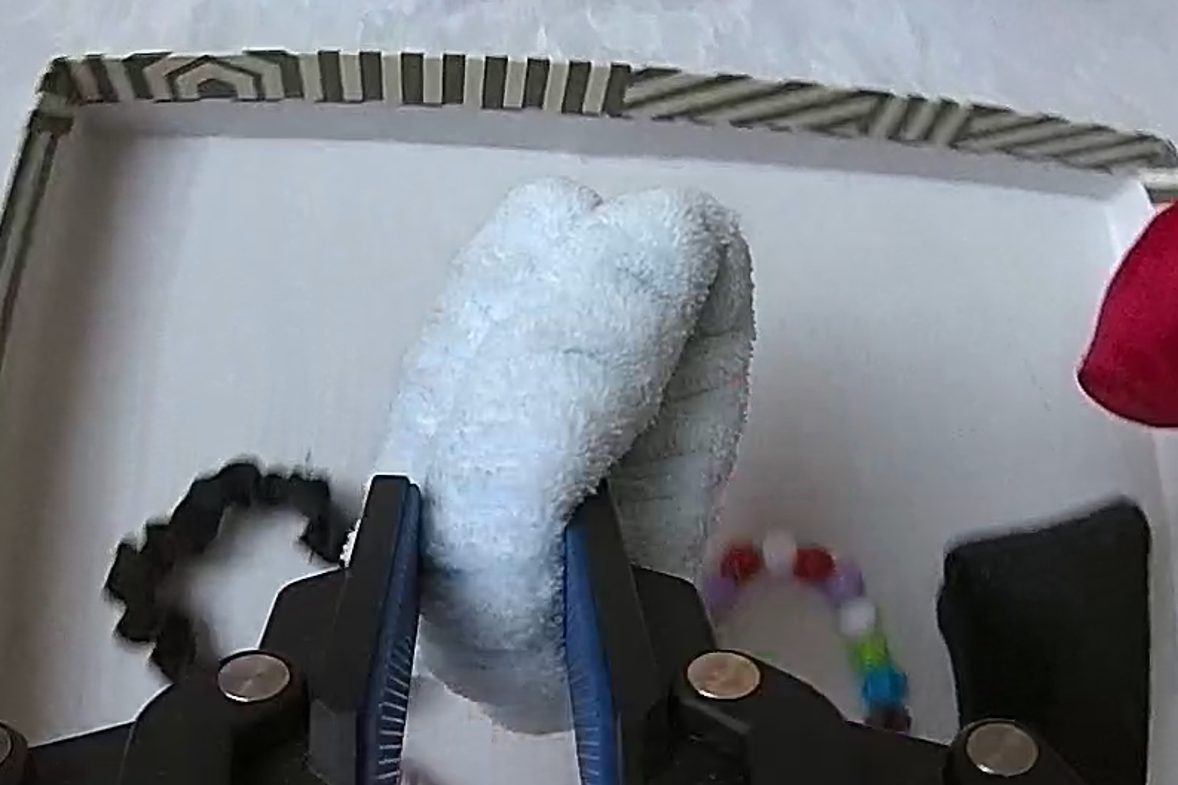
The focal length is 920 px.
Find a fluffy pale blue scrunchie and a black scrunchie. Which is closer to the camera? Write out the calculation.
Fluffy pale blue scrunchie: at (586, 346), depth ≈ 12.0 cm
Black scrunchie: at (158, 621), depth ≈ 17.7 cm
Depths: 12.0 < 17.7
Closer to the camera: fluffy pale blue scrunchie
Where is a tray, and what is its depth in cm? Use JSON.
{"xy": [223, 245], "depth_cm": 22.8}
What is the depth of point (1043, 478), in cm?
21.3
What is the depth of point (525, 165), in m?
0.244
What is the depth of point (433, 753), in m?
0.179
